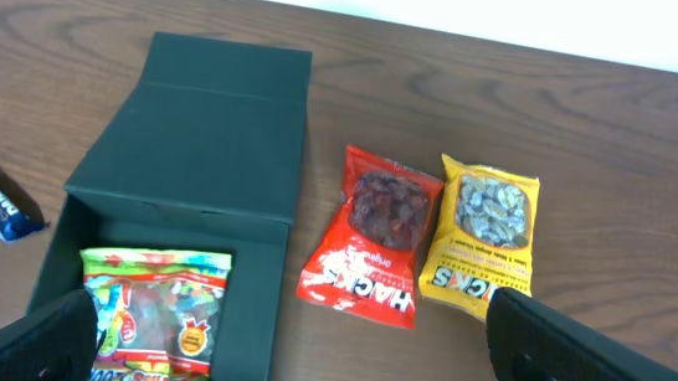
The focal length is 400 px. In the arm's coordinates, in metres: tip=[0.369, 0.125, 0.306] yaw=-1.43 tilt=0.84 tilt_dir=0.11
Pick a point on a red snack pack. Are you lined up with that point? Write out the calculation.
Red snack pack: at (357, 276)
Where the gripper would land if it went straight down: (275, 343)
Offset right in the picture ≈ 0.077 m
Offset up in the picture ≈ 0.062 m
Picture right, in the arm's axes = (cos(yaw), sin(yaw)) = (cos(-1.43), sin(-1.43)) = (0.140, -0.990)
Picture up, in the arm's axes = (-sin(yaw), cos(yaw)) = (0.990, 0.140)
Move = offset right × picture right + offset up × picture up = 0.077 × (0.140, -0.990) + 0.062 × (0.990, 0.140) = (0.072, -0.068) m
New position = tip + move = (0.369, 0.125) + (0.072, -0.068) = (0.441, 0.057) m
Distance to move = √(0.072² + (-0.068)²) = 0.099 m
Lined up (within 0.02 m)? 0.099 ≥ 0.02, so no
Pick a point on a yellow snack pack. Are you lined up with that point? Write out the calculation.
Yellow snack pack: at (481, 250)
Where the gripper would land if it went straight down: (275, 343)
Offset right in the picture ≈ 0.201 m
Offset up in the picture ≈ 0.088 m
Picture right, in the arm's axes = (cos(yaw), sin(yaw)) = (cos(-1.43), sin(-1.43)) = (0.140, -0.990)
Picture up, in the arm's axes = (-sin(yaw), cos(yaw)) = (0.990, 0.140)
Move = offset right × picture right + offset up × picture up = 0.201 × (0.140, -0.990) + 0.088 × (0.990, 0.140) = (0.115, -0.187) m
New position = tip + move = (0.369, 0.125) + (0.115, -0.187) = (0.484, -0.062) m
Distance to move = √(0.115² + (-0.187)²) = 0.220 m
Lined up (within 0.02 m)? 0.220 ≥ 0.02, so no
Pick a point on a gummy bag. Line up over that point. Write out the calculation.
Gummy bag: at (155, 288)
Where the gripper would land if it went straight down: (275, 343)
Offset right in the picture ≈ -0.112 m
Offset up in the picture ≈ 0.046 m
Picture right, in the arm's axes = (cos(yaw), sin(yaw)) = (cos(-1.43), sin(-1.43)) = (0.140, -0.990)
Picture up, in the arm's axes = (-sin(yaw), cos(yaw)) = (0.990, 0.140)
Move = offset right × picture right + offset up × picture up = -0.112 × (0.140, -0.990) + 0.046 × (0.990, 0.140) = (0.030, 0.117) m
New position = tip + move = (0.369, 0.125) + (0.030, 0.117) = (0.399, 0.242) m
Distance to move = √(0.030² + 0.117²) = 0.121 m
Already lined up (within 0.02 m)? 0.121 ≥ 0.02, so no
